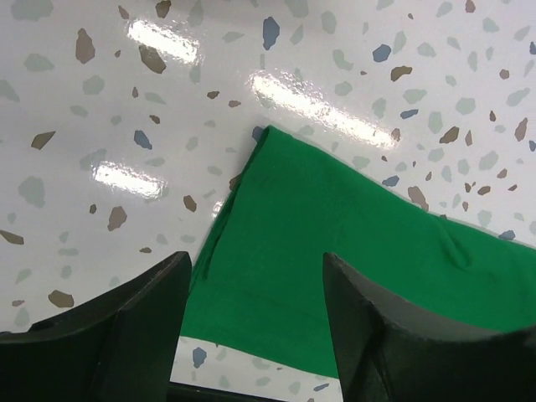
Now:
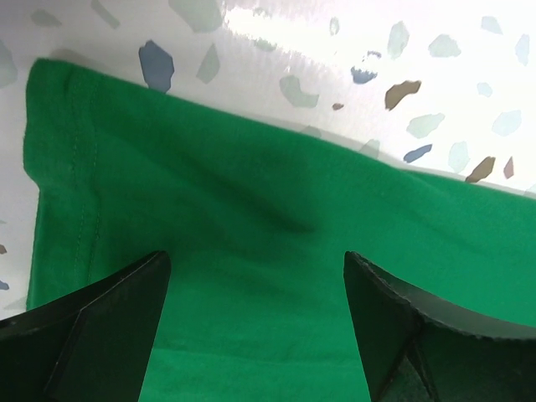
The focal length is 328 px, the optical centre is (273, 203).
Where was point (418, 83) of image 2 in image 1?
[410, 68]
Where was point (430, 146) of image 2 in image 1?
[416, 110]
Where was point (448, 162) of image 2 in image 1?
[428, 125]
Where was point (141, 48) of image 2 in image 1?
[265, 20]
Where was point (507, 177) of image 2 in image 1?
[467, 144]
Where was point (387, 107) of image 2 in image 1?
[392, 79]
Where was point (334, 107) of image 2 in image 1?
[361, 73]
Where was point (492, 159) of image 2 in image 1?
[457, 129]
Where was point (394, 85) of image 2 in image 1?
[396, 67]
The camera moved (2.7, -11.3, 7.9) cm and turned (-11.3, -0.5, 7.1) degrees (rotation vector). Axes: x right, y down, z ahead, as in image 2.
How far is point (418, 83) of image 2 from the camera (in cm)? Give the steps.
In image 1: (410, 68)
Lens distortion: small
With the camera's turn undone = (410, 68) rotated by (11.3, 0.5, -7.1) degrees = (405, -35)
Parallax in y = -35 - 83 = -118 px
Pixels from centre = -35 - 203 = -238 px
Depth = (focal length × move down - pixels from centre × move ahead) / parallax = (328 × (-11.3) - (-238) × 7.9) / (-118) = (-3706.4 - (-1880.2)) / (-118) = -1826.2 / (-118) = 15.5 cm
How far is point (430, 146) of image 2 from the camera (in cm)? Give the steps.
In image 1: (416, 110)
Lens distortion: small
With the camera's turn undone = (416, 110) rotated by (11.3, 0.5, -7.1) degrees = (414, 15)
Parallax in y = 15 - 146 = -131 px
Pixels from centre = 15 - 203 = -188 px
Depth = (focal length × move down - pixels from centre × move ahead) / parallax = (328 × (-11.3) - (-188) × 7.9) / (-131) = (-3706.4 - (-1485.2)) / (-131) = -2221.2 / (-131) = 17.0 cm
